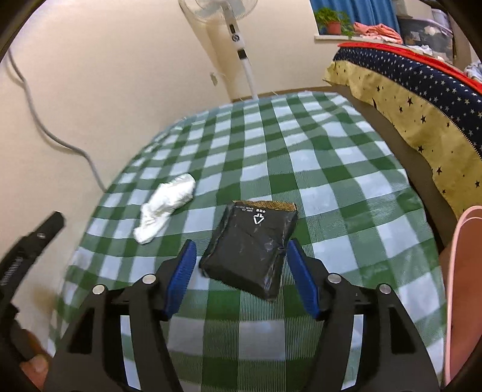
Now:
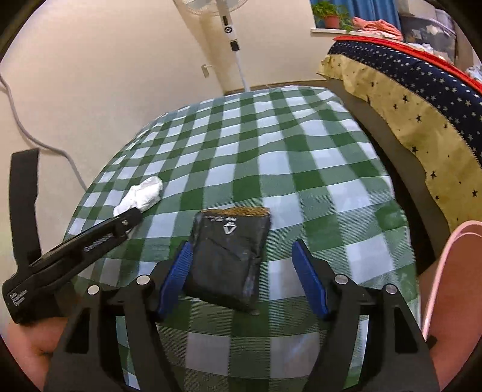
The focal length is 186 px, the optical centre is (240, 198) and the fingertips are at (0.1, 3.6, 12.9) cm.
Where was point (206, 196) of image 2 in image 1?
[242, 191]
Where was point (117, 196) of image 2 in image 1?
[143, 195]
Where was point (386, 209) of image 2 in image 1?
[405, 195]
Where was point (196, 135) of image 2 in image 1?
[220, 138]
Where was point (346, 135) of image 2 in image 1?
[363, 135]
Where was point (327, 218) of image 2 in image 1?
[359, 204]
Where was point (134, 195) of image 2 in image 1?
[166, 192]
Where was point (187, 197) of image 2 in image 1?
[222, 193]
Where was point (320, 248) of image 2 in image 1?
[356, 230]
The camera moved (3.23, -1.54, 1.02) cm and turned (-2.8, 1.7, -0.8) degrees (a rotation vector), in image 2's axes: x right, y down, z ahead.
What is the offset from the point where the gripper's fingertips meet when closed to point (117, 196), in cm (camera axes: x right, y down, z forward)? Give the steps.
In image 1: (143, 195)
Lens distortion: too large to triangulate
Depth ≈ 23.7 cm
Right of the camera ≈ -18.7 cm
Down from the camera ≈ -0.3 cm
Offset = (right, down, depth) - fingertips = (-18.7, -0.3, 23.7) - (0.1, 3.6, 12.9) = (-18.8, -3.9, 10.8) cm
Would closing now pinch that exact spot? no
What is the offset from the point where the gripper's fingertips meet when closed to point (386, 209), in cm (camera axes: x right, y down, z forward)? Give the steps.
In image 1: (405, 195)
Lens distortion: too large to triangulate
Depth ≈ 11.7 cm
Right of the camera ≈ 11.9 cm
Down from the camera ≈ 0.9 cm
Offset = (right, down, depth) - fingertips = (11.9, 0.9, 11.7) - (0.1, 3.6, 12.9) = (11.8, -2.7, -1.2) cm
Would closing now pinch that exact spot? no
